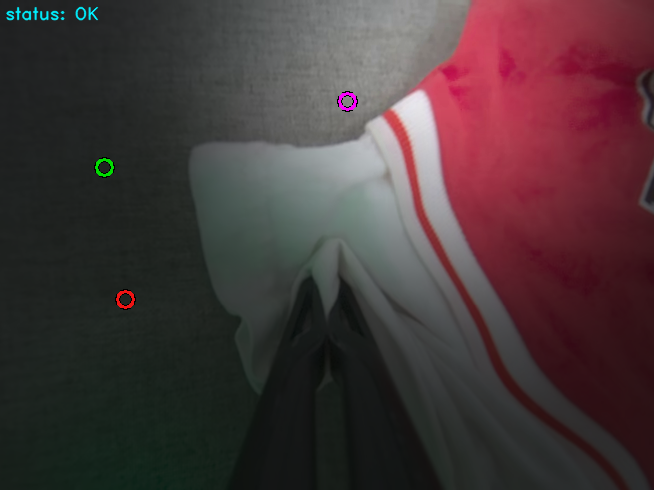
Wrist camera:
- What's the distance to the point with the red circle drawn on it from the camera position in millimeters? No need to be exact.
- 93 millimetres
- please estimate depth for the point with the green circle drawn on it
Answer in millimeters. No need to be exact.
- 95 millimetres
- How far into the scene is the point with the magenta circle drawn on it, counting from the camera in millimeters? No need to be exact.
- 111 millimetres
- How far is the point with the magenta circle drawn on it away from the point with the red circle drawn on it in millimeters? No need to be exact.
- 92 millimetres
